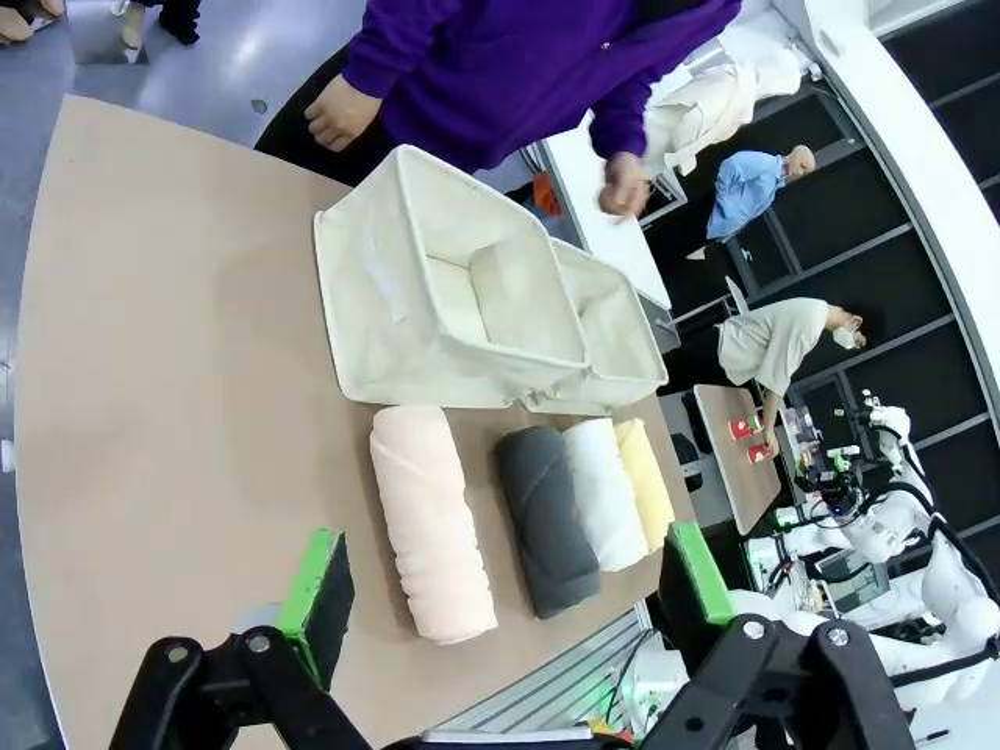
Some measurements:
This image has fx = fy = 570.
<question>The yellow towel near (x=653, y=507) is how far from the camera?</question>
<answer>about 88.7 cm</answer>
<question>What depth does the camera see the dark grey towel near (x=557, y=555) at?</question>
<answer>about 60.5 cm</answer>
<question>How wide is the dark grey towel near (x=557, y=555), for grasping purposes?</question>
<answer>about 7.1 cm</answer>
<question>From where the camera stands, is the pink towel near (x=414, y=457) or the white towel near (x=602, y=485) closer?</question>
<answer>the pink towel</answer>
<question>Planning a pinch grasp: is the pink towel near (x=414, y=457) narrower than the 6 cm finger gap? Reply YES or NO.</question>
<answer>NO</answer>
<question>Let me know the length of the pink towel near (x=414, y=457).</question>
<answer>about 21.5 cm</answer>
